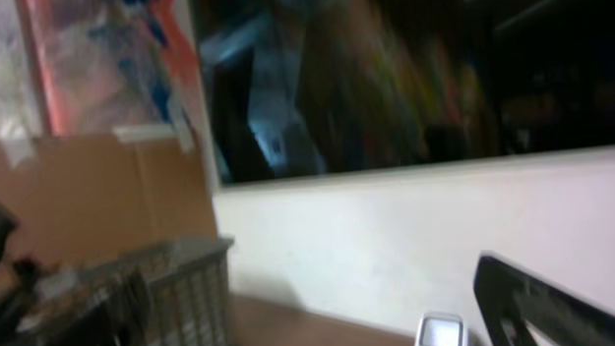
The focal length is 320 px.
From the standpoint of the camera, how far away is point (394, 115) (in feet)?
2.469

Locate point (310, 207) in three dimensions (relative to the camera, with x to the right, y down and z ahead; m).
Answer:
(0.008, 0.096, 0.879)

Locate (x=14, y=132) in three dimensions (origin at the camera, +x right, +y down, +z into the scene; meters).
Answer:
(-0.745, -0.104, 0.793)

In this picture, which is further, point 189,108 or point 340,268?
point 189,108

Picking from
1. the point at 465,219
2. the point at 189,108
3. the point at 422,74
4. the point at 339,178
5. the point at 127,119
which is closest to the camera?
the point at 465,219

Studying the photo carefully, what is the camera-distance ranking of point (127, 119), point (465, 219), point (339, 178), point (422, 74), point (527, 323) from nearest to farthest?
point (527, 323), point (465, 219), point (422, 74), point (339, 178), point (127, 119)

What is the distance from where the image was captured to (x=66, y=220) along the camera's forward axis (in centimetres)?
82.9

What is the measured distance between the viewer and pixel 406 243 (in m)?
0.714

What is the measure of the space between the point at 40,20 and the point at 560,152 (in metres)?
1.288

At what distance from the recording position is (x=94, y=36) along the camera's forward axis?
0.962m

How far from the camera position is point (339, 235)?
82.8 centimetres

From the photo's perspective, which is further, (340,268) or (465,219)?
(340,268)

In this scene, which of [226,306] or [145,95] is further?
[145,95]

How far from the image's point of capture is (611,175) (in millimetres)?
485

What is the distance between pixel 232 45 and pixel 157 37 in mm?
282

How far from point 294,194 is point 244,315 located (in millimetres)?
407

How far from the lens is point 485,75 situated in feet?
2.074

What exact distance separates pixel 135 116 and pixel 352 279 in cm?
83.5

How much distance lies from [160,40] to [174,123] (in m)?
0.301

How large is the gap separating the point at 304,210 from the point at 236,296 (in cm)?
45.9

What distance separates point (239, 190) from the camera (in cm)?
108.1

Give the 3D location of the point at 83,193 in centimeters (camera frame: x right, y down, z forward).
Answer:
(-62.0, 5.6, 86.6)

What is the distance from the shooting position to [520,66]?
59.7 cm
